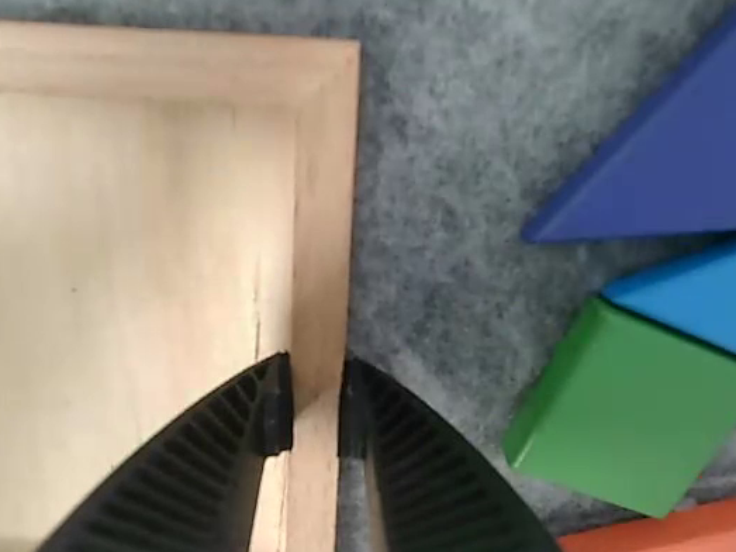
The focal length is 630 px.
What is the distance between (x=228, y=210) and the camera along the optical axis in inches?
4.45

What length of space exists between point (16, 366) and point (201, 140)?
0.06 metres

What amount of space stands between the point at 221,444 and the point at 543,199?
0.227 ft

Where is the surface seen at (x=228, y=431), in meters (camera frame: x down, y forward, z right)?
(0.025, 0.100, -0.022)

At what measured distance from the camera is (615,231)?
0.356 feet

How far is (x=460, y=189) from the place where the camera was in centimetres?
11.4

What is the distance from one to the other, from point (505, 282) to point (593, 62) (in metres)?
0.04

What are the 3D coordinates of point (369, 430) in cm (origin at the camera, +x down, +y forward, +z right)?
(2.5, 10.2, 0.0)

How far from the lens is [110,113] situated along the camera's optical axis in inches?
4.21

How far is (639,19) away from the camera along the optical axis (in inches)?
4.16

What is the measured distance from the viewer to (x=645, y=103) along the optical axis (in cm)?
10.7

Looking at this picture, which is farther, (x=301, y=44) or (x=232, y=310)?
(x=232, y=310)

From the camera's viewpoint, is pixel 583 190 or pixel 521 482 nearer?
pixel 583 190

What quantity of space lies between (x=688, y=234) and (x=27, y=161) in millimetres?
118

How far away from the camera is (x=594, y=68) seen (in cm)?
10.8

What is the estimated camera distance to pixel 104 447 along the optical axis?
12.7 centimetres

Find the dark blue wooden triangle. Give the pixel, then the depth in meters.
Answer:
(695,149), 0.105 meters
